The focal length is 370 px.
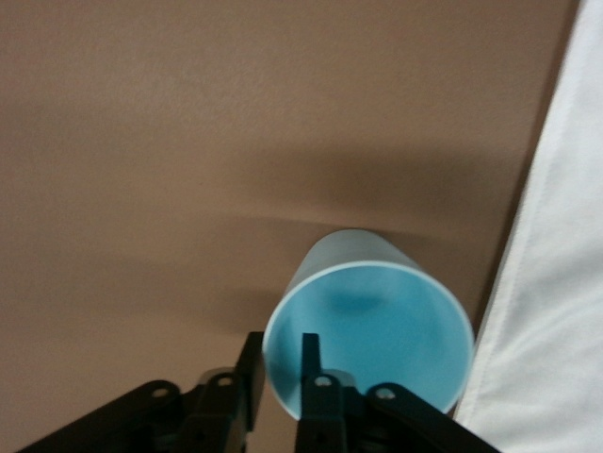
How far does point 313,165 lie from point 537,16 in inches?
5.11

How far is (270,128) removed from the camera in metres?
0.192

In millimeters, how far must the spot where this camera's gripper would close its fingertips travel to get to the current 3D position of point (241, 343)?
68

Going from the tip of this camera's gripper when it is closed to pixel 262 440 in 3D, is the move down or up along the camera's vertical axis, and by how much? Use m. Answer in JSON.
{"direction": "down", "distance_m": 0.078}

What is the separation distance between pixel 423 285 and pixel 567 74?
0.129 meters

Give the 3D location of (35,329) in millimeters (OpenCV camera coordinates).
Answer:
(-169, 62, 227)

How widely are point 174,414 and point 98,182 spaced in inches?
5.76

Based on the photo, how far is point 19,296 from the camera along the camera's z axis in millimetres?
222

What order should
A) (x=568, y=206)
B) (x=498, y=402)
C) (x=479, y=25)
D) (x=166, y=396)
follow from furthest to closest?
1. (x=498, y=402)
2. (x=568, y=206)
3. (x=479, y=25)
4. (x=166, y=396)

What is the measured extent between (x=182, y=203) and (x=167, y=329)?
81mm

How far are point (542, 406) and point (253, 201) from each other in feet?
0.727

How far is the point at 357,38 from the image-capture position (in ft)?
0.591

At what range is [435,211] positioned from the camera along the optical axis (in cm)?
20.1

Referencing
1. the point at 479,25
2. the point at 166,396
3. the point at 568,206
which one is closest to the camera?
the point at 166,396

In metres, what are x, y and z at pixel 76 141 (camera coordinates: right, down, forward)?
(-0.124, -0.049, 0.197)

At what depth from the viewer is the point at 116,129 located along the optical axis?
0.640 feet

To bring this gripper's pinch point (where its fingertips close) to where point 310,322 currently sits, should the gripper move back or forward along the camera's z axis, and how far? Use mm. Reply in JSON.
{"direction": "forward", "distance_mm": 27}

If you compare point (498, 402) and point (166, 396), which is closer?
point (166, 396)

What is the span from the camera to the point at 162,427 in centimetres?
10.6

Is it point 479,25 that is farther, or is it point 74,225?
point 74,225

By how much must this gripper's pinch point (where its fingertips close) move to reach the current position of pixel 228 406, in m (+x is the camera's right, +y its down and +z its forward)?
(-0.011, -0.012, -0.061)

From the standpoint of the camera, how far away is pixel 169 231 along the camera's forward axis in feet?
0.684

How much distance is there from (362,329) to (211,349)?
96mm

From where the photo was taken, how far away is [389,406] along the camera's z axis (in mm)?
104

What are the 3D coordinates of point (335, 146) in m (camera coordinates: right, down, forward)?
(0.017, -0.044, 0.194)

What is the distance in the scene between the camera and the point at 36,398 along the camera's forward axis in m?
0.240
